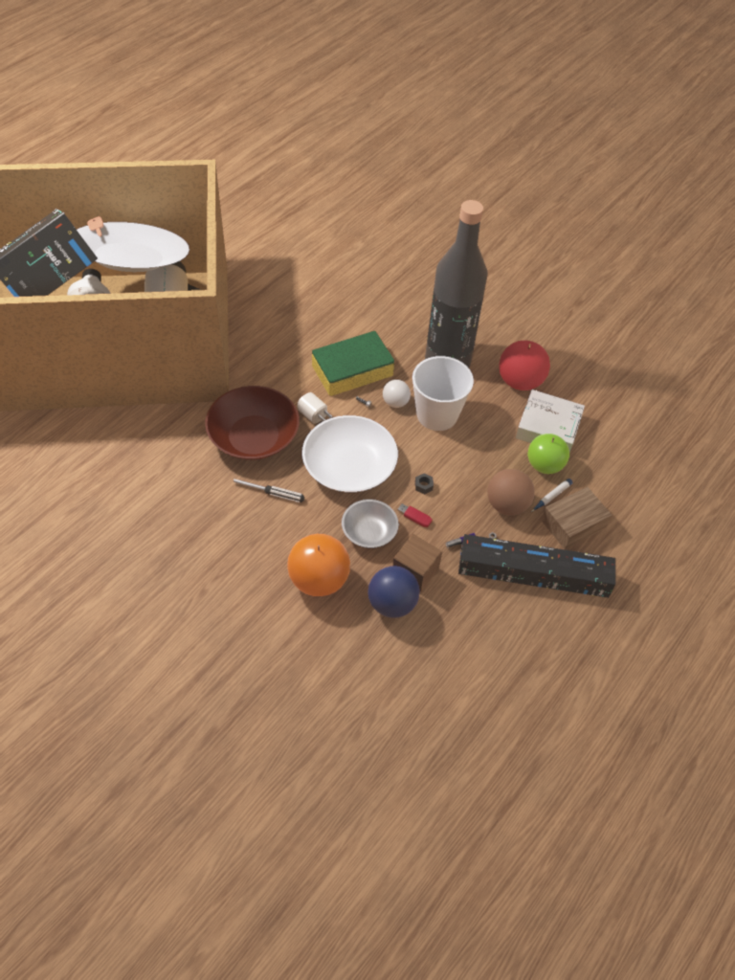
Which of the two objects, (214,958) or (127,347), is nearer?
(214,958)

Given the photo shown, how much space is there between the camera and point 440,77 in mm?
1989

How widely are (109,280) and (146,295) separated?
0.362 m

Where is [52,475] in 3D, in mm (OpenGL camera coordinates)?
(-459, 22, -1367)

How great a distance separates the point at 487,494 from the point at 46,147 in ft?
3.700

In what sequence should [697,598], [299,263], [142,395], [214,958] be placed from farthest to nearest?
1. [299,263]
2. [142,395]
3. [697,598]
4. [214,958]

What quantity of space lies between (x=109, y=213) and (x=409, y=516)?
69.0 cm

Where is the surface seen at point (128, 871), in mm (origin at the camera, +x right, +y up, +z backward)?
(-270, -431, -1061)

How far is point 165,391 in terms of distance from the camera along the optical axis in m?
1.429

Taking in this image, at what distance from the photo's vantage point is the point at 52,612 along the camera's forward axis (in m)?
1.241

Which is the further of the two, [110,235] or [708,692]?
[110,235]

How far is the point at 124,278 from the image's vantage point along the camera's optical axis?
1601 mm

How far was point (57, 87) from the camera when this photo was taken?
75.44 inches

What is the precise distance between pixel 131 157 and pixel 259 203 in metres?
0.281

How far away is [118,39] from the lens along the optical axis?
2025 mm

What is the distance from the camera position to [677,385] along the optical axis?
151.5 cm

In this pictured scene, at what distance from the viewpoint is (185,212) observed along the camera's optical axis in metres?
1.512
